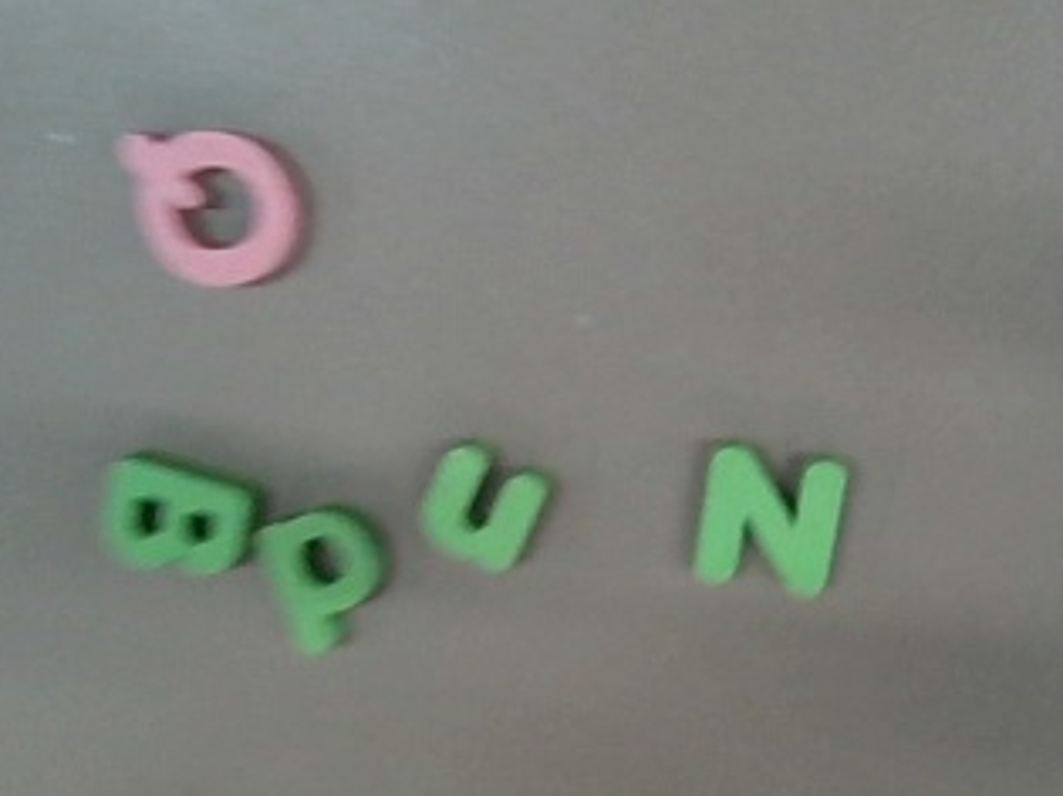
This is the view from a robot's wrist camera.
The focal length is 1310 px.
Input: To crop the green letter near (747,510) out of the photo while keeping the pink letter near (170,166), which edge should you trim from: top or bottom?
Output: bottom
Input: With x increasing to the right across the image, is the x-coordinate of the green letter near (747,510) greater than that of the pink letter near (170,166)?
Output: yes
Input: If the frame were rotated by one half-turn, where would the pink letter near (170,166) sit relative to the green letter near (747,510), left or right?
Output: right
